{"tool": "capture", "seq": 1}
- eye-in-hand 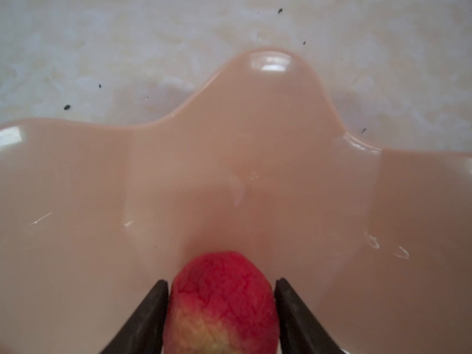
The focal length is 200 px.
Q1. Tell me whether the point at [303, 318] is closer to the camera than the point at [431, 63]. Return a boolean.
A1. true

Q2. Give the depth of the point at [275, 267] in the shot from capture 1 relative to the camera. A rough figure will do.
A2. Roughly 116mm from the viewpoint.

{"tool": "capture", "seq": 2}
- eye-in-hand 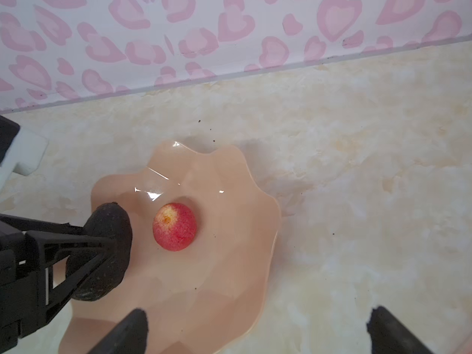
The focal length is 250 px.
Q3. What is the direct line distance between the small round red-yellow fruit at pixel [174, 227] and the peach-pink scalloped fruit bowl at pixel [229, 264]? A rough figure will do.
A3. Roughly 74mm in a straight line.

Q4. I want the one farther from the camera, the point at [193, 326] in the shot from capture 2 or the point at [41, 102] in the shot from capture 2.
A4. It's the point at [41, 102] in the shot from capture 2.

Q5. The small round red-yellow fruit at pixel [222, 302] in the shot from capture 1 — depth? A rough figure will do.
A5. Estimated at 70mm.

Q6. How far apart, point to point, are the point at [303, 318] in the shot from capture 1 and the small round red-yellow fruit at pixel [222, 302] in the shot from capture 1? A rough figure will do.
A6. ~28mm

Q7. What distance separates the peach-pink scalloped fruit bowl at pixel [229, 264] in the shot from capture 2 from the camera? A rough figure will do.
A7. About 294mm.

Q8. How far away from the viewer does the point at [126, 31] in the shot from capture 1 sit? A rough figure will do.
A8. The depth is 141mm.

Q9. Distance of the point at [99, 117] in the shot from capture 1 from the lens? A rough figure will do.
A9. Approximately 128mm.

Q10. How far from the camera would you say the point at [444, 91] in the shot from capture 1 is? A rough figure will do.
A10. 160mm or so.

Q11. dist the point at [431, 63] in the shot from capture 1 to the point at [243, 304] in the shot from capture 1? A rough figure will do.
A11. Approximately 210mm.

